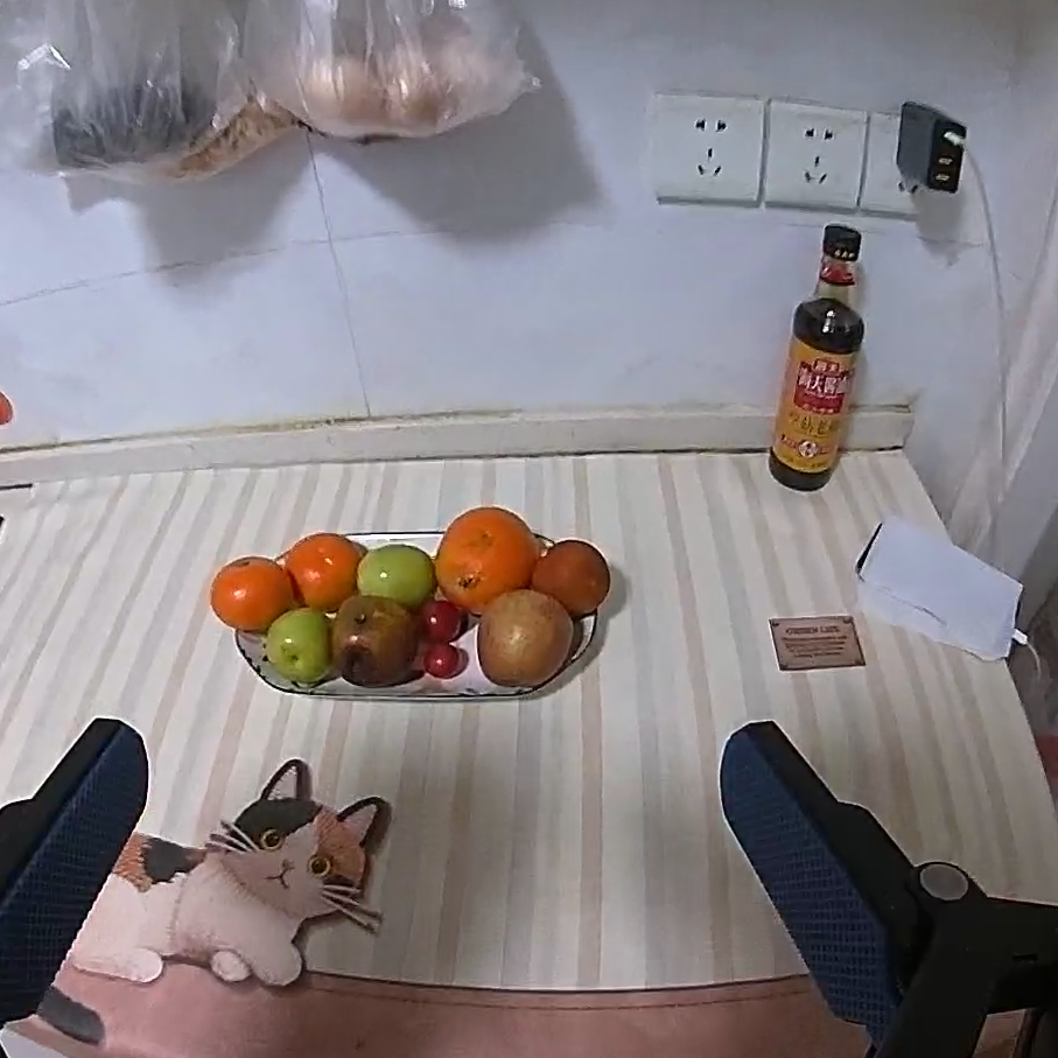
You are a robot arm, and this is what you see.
Input: If you covered the half of the photo that does show the sauce bottle located at (819, 368), which half would stay visible, right or left?
[A] left
[B] right
Output: [A] left
Input: To check whether a tray fits between them, you run a ruler from the dark red apple toward the small card located at (819, 642). Which way in the picture does it point, right or left?
[A] left
[B] right
Output: [B] right
Input: If the robot collected items in top-down order as shown in the photo, which of the sauce bottle located at (819, 368) or the brown pear would be collected later?
[A] the brown pear
[B] the sauce bottle
Output: [A] the brown pear
Input: Suppose a sheet of paper hides the photo's right half. Would most of the sauce bottle located at (819, 368) be hidden?
[A] no
[B] yes
Output: [B] yes
Input: To pan the camera from the small card located at (819, 642) toward the brown pear, which way should it turn, left or right?
[A] right
[B] left
Output: [B] left
